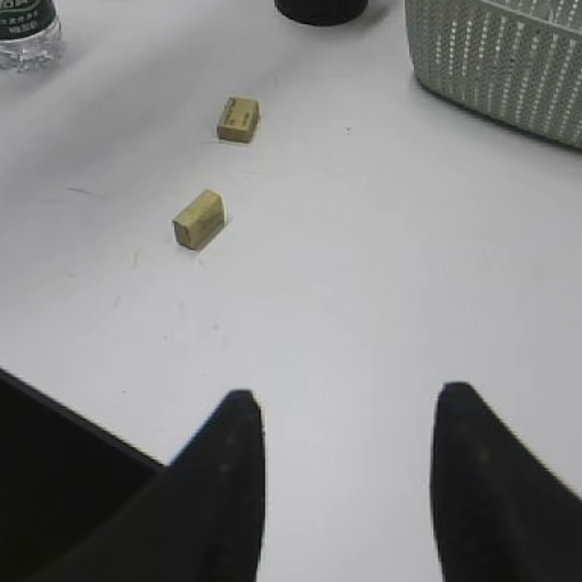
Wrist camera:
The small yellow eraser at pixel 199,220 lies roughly 13.1 inches from the fingertips.
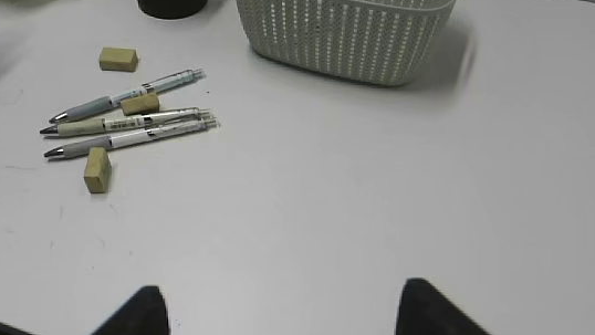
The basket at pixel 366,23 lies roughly 15.4 inches from the fingertips.
